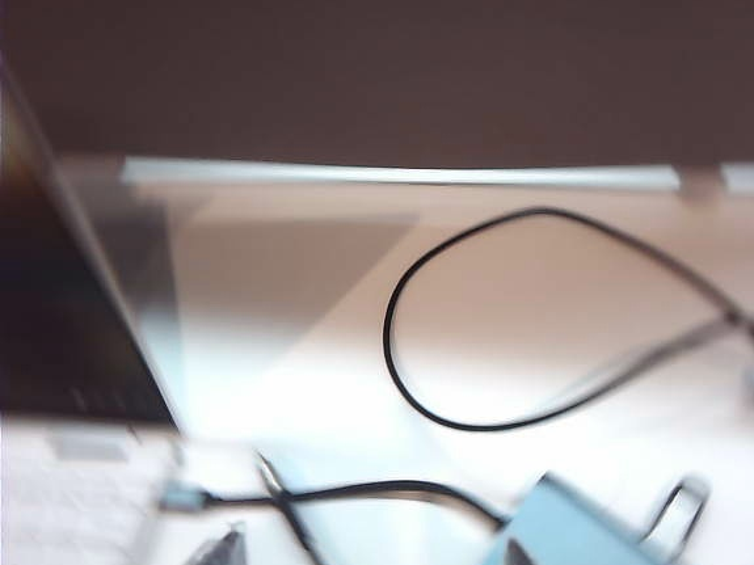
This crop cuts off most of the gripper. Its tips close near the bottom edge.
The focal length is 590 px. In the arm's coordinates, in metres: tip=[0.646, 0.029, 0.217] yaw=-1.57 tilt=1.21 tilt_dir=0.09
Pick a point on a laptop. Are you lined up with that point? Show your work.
Laptop: at (64, 392)
Where the gripper would land, going straight down: below the picture
Offset right in the picture ≈ -0.198 m
Offset up in the picture ≈ 0.110 m
Picture right, in the arm's axes = (cos(yaw), sin(yaw)) = (cos(-1.57), sin(-1.57)) = (0.001, -1.000)
Picture up, in the arm's axes = (-sin(yaw), cos(yaw)) = (1.000, 0.001)
Move = offset right × picture right + offset up × picture up = -0.198 × (0.001, -1.000) + 0.110 × (1.000, 0.001) = (0.110, 0.198) m
Target = tip + move = (0.646, 0.029) + (0.110, 0.198) = (0.756, 0.227) m
Length of the move = √(0.110² + 0.198²) = 0.227 m
Lined up (within 0.02 m)? 0.227 ≥ 0.02, so no
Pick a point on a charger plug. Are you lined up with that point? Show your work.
Charger plug: at (184, 497)
Where the gripper would land, going straight down: below the picture
Offset right in the picture ≈ -0.136 m
Offset up in the picture ≈ 0.064 m
Picture right, in the arm's axes = (cos(yaw), sin(yaw)) = (cos(-1.57), sin(-1.57)) = (0.001, -1.000)
Picture up, in the arm's axes = (-sin(yaw), cos(yaw)) = (1.000, 0.001)
Move = offset right × picture right + offset up × picture up = -0.136 × (0.001, -1.000) + 0.064 × (1.000, 0.001) = (0.064, 0.136) m
Target = tip + move = (0.646, 0.029) + (0.064, 0.136) = (0.710, 0.165) m
Length of the move = √(0.064² + 0.136²) = 0.150 m
Lined up (within 0.02 m)? 0.150 ≥ 0.02, so no
